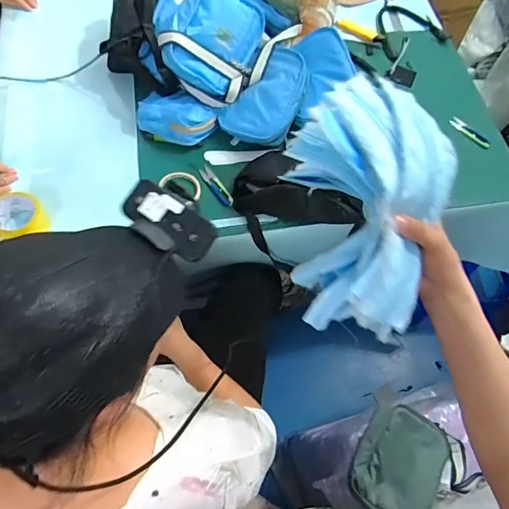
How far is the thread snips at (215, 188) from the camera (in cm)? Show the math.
Edges: (201, 168), (231, 206)
Physical size ≈ 10.6 cm
Size in pixels = √((231 − 201)² + (206 − 168)²) = 48 px
Focal length ≈ 430 px
Depth = focal length × physical size / size in pixels = 430 × 10.6 / 48 = 95.0 cm
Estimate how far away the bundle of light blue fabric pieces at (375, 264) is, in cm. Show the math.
Edges: (392, 84), (316, 330)
Physical size ≈ 29.1 cm
Size in pixels = √((392 − 316)² + (330 − 84)²) = 257 px
Depth = focal length × physical size / size in pixels = 430 × 29.1 / 257 = 48.7 cm
